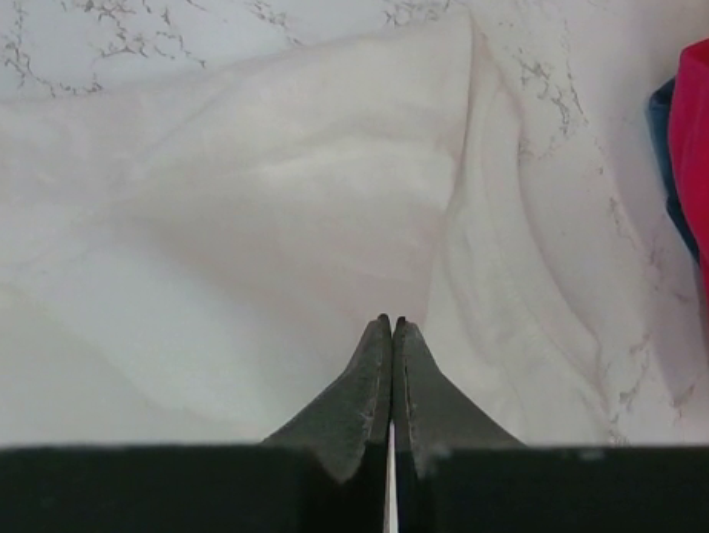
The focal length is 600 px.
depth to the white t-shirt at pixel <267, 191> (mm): 304
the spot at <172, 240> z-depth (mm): 297
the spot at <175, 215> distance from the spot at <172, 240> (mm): 12
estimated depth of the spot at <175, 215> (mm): 300
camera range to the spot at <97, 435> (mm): 278
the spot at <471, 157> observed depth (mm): 311
